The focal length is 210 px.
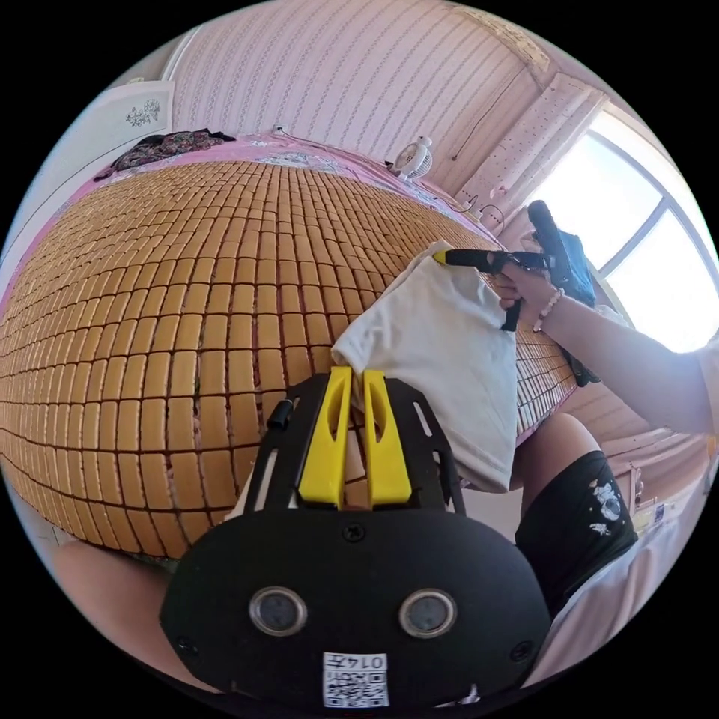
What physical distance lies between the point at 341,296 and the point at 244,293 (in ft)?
0.376

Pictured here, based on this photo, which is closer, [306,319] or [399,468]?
[399,468]

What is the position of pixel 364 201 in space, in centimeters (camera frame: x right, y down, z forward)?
(0.4, -45.4, 48.2)

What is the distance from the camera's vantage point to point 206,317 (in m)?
0.169

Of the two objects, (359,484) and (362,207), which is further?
(362,207)

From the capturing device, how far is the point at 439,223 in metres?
0.666

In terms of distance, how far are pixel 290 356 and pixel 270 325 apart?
4.0 centimetres

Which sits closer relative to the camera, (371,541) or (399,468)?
(371,541)

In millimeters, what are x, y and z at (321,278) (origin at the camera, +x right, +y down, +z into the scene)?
(-52, -111, 252)

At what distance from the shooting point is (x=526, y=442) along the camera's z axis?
0.370 metres

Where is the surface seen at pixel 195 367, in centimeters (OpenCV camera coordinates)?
(-14.2, 0.1, 14.6)

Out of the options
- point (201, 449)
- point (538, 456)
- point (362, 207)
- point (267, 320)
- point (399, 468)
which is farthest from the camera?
point (362, 207)

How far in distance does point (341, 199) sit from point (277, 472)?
0.585 meters

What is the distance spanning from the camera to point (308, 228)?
0.304m

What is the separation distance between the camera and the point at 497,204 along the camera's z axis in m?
1.315

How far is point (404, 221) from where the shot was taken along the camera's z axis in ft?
1.675

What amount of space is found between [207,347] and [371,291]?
0.692ft

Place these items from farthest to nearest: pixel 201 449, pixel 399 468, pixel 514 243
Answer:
pixel 514 243, pixel 201 449, pixel 399 468

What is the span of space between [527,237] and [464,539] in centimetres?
93.6

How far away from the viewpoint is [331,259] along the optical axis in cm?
28.2

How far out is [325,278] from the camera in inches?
9.99

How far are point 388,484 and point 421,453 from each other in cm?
1.8

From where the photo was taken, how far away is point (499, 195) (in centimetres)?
128.9
